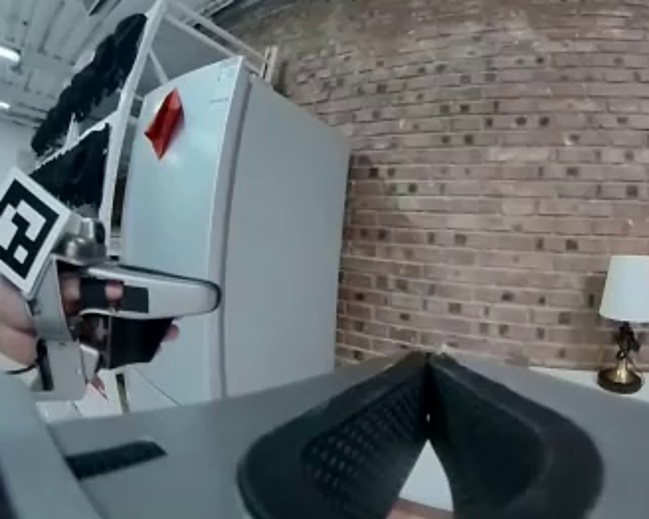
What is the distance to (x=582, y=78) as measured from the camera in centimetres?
60.4

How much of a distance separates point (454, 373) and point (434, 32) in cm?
128.7

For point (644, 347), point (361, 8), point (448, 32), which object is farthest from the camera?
point (361, 8)

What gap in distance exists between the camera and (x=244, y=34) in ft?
5.322

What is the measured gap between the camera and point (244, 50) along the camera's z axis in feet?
4.072

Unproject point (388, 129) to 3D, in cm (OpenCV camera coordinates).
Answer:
(22.4, -49.0, 104.6)

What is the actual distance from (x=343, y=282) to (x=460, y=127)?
727 millimetres

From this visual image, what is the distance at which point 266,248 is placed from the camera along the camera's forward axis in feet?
2.651

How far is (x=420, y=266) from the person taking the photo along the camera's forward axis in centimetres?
99.5

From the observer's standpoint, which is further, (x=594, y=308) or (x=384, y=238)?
(x=384, y=238)

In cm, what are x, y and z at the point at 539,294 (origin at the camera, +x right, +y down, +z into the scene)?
(64.1, 13.1, 76.1)

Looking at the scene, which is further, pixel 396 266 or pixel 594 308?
pixel 396 266

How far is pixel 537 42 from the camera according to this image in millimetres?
680

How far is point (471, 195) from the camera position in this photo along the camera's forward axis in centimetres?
87.2

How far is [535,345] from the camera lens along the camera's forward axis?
77.5 centimetres

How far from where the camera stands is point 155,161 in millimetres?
802

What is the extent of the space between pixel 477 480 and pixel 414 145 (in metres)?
1.063

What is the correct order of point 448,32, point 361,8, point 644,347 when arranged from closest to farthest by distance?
point 644,347 → point 448,32 → point 361,8

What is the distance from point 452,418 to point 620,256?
2.670 feet

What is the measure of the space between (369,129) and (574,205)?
2.648ft

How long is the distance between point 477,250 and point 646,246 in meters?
0.543

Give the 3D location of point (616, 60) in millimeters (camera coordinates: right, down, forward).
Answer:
(911, -645, 519)

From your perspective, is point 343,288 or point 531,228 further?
point 343,288
